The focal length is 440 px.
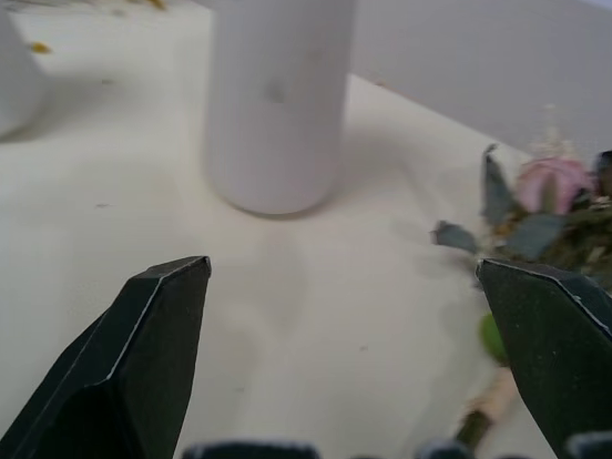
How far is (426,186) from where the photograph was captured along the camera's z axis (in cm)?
31.8

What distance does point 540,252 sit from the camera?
22.2cm

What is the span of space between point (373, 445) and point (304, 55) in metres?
0.17

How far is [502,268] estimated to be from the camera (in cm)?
9.3

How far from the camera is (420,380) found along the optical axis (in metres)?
0.22

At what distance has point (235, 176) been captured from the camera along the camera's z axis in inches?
9.87

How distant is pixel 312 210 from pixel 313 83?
97 millimetres

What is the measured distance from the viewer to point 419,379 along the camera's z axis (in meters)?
0.22

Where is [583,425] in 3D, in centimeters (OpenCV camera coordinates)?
(4.4, 3.1, 6.8)

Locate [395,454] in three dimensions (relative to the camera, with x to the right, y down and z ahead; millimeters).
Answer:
(39, 99, 192)

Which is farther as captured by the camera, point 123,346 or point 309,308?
point 309,308

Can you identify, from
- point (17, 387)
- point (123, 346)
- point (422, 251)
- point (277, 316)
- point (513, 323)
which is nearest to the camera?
point (123, 346)

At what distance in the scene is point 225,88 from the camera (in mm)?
221

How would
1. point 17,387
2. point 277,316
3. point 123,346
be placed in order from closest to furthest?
point 123,346, point 17,387, point 277,316

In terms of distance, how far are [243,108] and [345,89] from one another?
0.173 feet

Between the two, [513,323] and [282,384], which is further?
[282,384]

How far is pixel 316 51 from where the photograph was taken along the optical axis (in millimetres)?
191

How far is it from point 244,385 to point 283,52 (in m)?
0.15

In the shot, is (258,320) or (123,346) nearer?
(123,346)

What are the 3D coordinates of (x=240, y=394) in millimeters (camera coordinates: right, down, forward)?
(-30, 74, 198)

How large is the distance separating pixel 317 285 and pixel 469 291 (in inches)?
3.63

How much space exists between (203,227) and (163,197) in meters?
0.03

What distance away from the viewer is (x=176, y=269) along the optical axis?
8.4 centimetres
